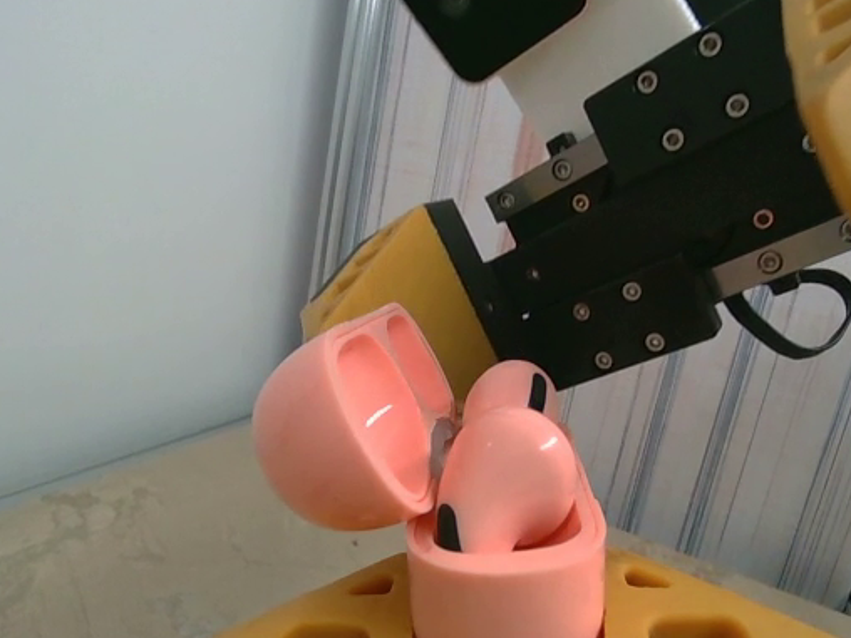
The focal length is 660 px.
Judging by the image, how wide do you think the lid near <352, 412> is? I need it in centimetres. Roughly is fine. 2 cm
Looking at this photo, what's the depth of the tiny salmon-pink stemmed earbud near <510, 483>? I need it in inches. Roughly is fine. 3 in
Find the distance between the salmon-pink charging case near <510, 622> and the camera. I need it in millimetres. 61 mm
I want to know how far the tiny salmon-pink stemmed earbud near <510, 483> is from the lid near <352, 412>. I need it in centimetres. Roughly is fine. 2 cm
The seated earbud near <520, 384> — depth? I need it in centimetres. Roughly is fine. 8 cm
